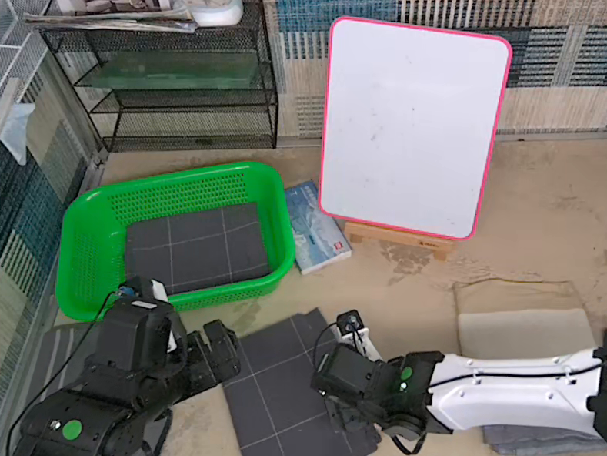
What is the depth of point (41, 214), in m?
1.071
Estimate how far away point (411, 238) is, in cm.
100.9
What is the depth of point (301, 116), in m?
1.216
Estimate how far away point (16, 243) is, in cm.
98.3
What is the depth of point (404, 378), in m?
0.634
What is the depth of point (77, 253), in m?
0.985
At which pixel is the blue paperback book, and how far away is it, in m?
(321, 243), 1.046 m
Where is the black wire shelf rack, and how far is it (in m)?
(210, 85), 0.953 m
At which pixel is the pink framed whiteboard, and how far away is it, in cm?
(384, 133), 95.6 cm
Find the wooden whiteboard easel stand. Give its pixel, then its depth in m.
(441, 248), 0.999 m
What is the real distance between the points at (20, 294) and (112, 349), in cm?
58.5
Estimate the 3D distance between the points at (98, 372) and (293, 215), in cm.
59.0
